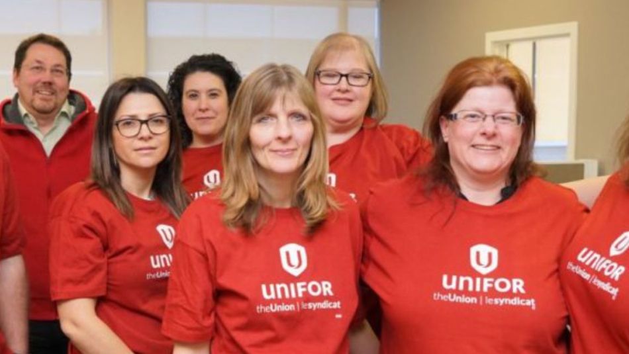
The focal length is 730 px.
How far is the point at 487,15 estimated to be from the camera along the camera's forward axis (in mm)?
6645

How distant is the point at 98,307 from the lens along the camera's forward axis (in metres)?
2.04

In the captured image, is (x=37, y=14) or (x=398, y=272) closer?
(x=398, y=272)

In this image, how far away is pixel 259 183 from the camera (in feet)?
6.18

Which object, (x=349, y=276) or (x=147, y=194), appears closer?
(x=349, y=276)

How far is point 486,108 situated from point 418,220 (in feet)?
1.12

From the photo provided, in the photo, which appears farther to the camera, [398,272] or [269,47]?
[269,47]

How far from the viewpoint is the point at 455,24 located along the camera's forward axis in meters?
7.07

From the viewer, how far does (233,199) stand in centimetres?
183

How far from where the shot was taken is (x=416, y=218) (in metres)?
1.95

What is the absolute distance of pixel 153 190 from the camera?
7.38ft

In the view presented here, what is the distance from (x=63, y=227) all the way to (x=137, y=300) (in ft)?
0.94

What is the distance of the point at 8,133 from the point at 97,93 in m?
4.47

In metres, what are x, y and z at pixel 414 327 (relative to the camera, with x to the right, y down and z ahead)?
(0.25, 0.38, 1.83)

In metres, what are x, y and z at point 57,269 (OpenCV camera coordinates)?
(-0.71, 0.26, 2.01)

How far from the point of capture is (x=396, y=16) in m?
8.02

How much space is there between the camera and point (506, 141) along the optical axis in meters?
1.87

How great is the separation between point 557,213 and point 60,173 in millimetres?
1941

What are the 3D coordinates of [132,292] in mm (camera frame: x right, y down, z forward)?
(-510, 322, 2041)

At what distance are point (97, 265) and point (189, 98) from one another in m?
1.02

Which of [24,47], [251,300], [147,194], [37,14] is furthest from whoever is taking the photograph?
[37,14]

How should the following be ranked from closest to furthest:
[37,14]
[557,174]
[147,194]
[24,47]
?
1. [147,194]
2. [24,47]
3. [557,174]
4. [37,14]

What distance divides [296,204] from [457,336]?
1.70 feet
